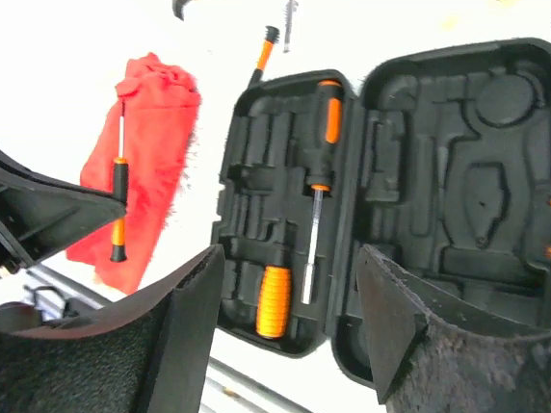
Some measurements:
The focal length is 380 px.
* **closer one (the spot at pixel (x=157, y=211), the spot at pixel (x=494, y=137)):** The spot at pixel (x=494, y=137)
* **camera proximity the spot at pixel (x=402, y=92) vs the spot at pixel (x=260, y=49):** The spot at pixel (x=402, y=92)
* **the spot at pixel (x=243, y=230) camera range:** 0.383m
* **depth at the spot at pixel (x=362, y=262):** 0.129m
* **line length the spot at pixel (x=157, y=211) to the spot at pixel (x=243, y=230):** 0.164m
* **the spot at pixel (x=370, y=64) z-depth:** 0.344m
* **the spot at pixel (x=494, y=137) → the spot at pixel (x=362, y=262) length:** 0.194m
